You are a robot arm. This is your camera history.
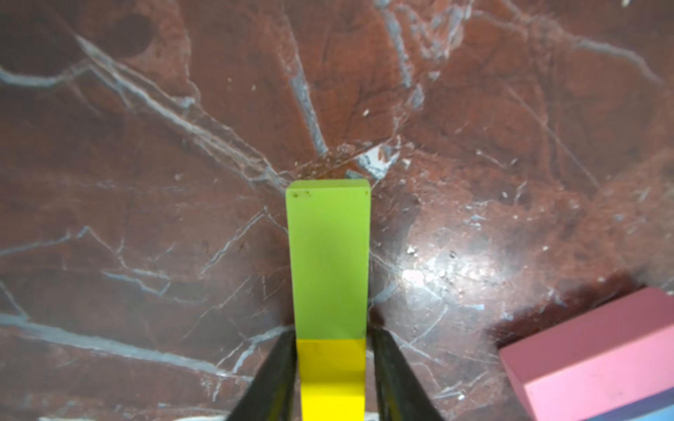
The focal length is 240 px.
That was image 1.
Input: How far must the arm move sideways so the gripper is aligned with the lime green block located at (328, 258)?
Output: Left by 0.2 cm.
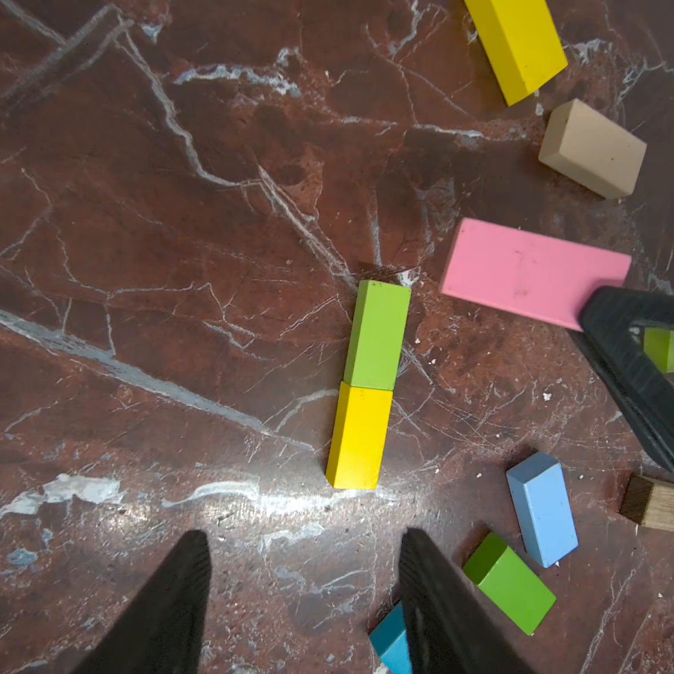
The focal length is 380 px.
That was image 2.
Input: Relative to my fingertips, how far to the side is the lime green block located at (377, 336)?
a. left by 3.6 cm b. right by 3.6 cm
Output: b
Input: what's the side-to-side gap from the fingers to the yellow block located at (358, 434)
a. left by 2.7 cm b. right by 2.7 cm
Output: b
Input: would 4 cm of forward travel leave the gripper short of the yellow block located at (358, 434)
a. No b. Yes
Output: b
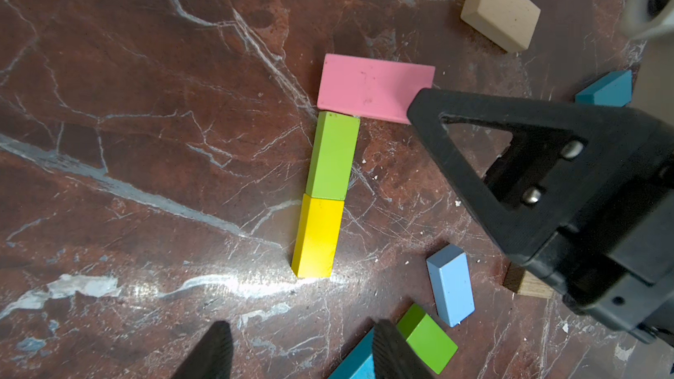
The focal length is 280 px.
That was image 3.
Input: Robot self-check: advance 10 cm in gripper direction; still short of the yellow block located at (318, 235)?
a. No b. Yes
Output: a
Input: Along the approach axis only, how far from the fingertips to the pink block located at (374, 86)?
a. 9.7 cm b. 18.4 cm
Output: a
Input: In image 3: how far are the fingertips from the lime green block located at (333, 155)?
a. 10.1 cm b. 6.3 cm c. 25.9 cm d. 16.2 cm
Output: a
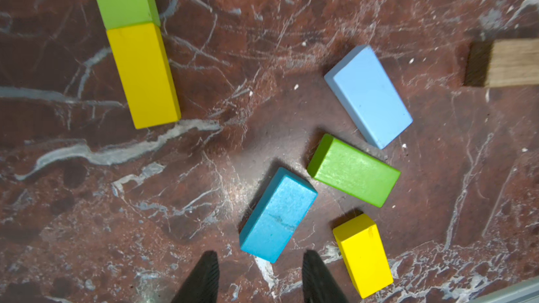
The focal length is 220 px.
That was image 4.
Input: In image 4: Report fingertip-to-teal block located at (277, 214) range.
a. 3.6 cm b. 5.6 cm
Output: b
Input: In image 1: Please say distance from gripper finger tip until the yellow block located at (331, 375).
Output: 1.2 cm.
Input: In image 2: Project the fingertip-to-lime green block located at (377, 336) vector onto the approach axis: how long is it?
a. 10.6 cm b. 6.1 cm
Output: a
